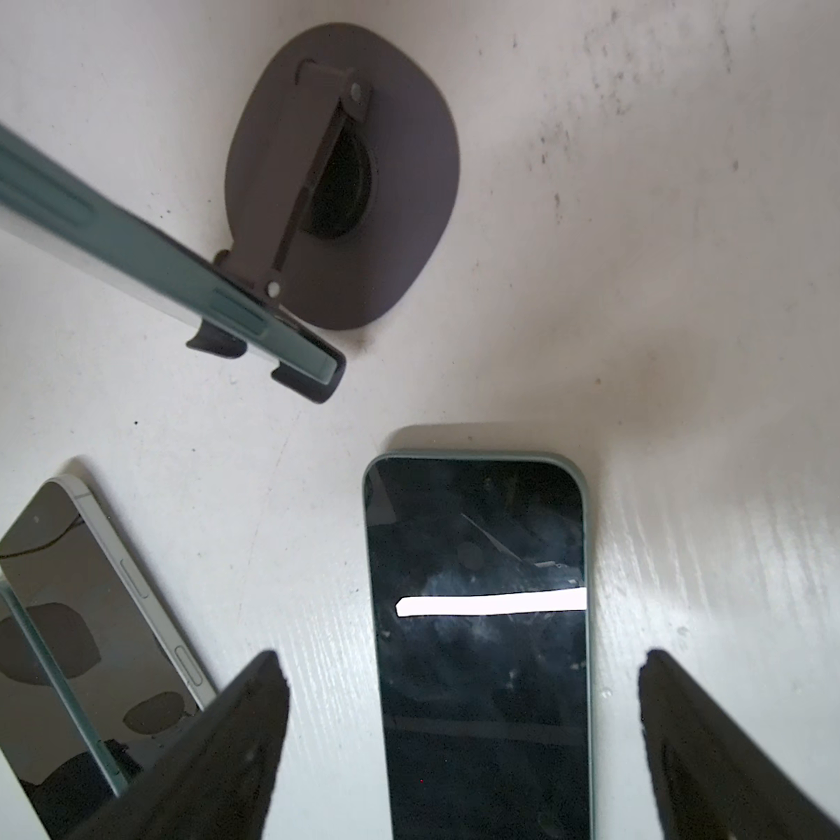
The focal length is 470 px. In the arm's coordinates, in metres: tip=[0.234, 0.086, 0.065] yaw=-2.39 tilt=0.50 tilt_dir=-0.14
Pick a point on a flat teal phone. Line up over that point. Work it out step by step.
Flat teal phone: pixel (477, 554)
Going straight down, the gripper lands at: (510, 574)
Error right in the image: about -0.011 m
Error up in the image: about 0.005 m
Image right, in the arm's axes = (cos(yaw), sin(yaw)) = (cos(-2.39), sin(-2.39)) = (-0.731, -0.683)
Image up, in the arm's axes = (-sin(yaw), cos(yaw)) = (0.683, -0.731)
Move = error right * image right + error up * image up = -0.011 * (-0.731, -0.683) + 0.005 * (0.683, -0.731) = (0.011, 0.004) m
Target = tip + move = (0.234, 0.086) + (0.011, 0.004) = (0.245, 0.090) m
Distance to move = sqrt(0.011^2 + 0.004^2) = 0.012 m
Lined up to begin with (within 0.02 m)? 0.012 < 0.02, so yes
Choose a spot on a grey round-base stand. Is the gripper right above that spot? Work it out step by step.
Grey round-base stand: pixel (355, 217)
Going straight down, the gripper lands at: (510, 574)
Error right in the image: about -0.050 m
Error up in the image: about 0.102 m
Image right, in the arm's axes = (cos(yaw), sin(yaw)) = (cos(-2.39), sin(-2.39)) = (-0.731, -0.683)
Image up, in the arm's axes = (-sin(yaw), cos(yaw)) = (0.683, -0.731)
Move = error right * image right + error up * image up = -0.050 * (-0.731, -0.683) + 0.102 * (0.683, -0.731) = (0.106, -0.040) m
Target = tip + move = (0.234, 0.086) + (0.106, -0.040) = (0.340, 0.046) m
Distance to move = sqrt(0.106^2 + (-0.040)^2) = 0.113 m
Lined up (within 0.02 m)? 0.113 >= 0.02, so no
